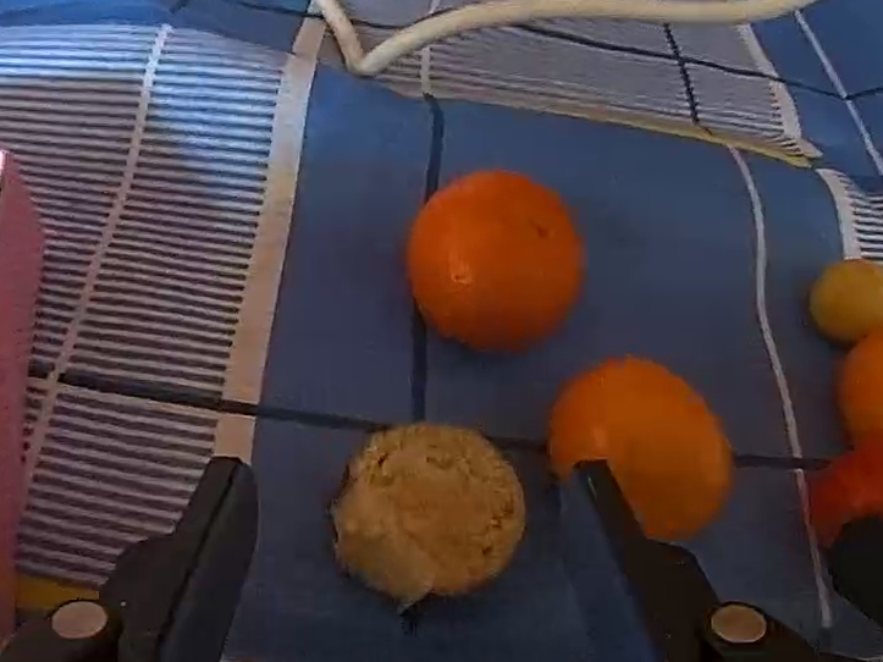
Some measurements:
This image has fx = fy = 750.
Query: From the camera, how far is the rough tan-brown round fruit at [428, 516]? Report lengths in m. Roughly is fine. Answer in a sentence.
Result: In this image, the depth of the rough tan-brown round fruit at [428, 516] is roughly 0.12 metres.
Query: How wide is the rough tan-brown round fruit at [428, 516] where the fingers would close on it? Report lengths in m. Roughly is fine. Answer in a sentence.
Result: The rough tan-brown round fruit at [428, 516] is approximately 0.03 metres in width.
